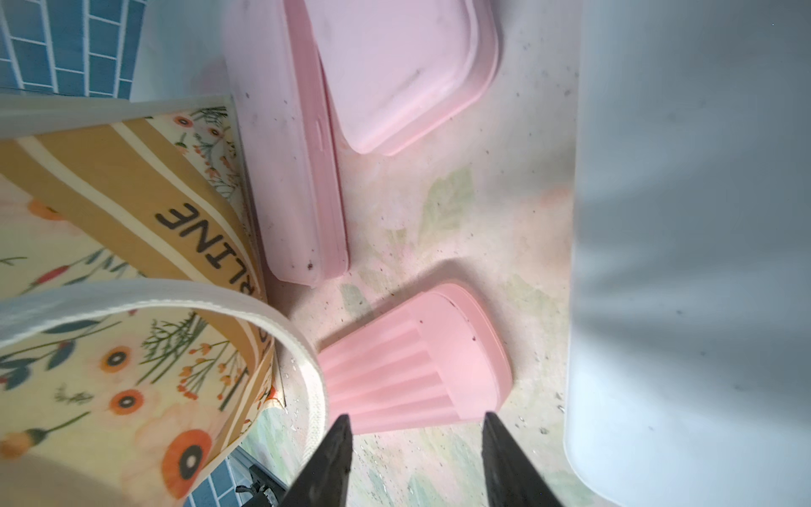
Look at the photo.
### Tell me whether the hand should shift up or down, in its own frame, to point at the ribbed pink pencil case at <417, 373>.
down

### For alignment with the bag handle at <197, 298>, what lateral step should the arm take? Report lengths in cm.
left by 10.6 cm

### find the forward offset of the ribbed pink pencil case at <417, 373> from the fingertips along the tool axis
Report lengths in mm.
71 mm

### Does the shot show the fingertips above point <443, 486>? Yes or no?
yes

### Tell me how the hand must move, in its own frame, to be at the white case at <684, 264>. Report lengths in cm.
right by 8.2 cm, up by 4.9 cm, forward by 1.3 cm

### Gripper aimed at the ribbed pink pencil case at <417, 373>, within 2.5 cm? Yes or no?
no

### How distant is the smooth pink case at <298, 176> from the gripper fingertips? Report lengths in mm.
168 mm

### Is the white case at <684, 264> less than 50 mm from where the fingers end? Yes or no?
no

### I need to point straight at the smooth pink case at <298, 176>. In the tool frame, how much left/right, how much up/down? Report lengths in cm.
left by 7.9 cm, up by 4.8 cm

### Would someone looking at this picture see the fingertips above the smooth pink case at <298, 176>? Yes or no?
no

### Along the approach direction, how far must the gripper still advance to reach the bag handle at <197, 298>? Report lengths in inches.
2.2 in

